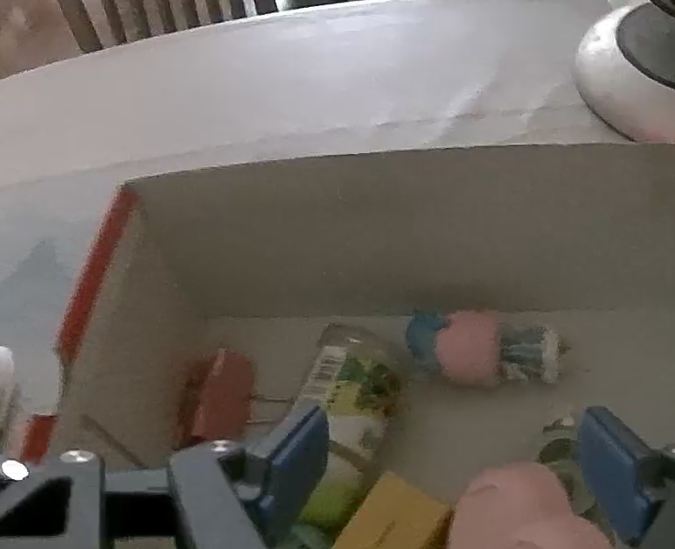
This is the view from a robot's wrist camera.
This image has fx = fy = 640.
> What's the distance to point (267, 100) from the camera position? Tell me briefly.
The range from the camera to point (267, 100) is 17.9 inches.
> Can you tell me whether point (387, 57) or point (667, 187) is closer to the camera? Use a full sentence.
Point (387, 57) and point (667, 187) differ in depth, and the closer of them is point (667, 187).
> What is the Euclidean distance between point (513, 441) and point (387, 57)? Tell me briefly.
The Euclidean distance from point (513, 441) to point (387, 57) measures 11.7 inches.
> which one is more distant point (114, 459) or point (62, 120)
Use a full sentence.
Comparing point (62, 120) and point (114, 459), the more distant object is point (62, 120).
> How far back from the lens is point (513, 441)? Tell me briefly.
By my estimate, point (513, 441) is 10.5 inches from the camera.
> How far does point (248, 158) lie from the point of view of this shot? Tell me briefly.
The depth at point (248, 158) is 16.6 inches.
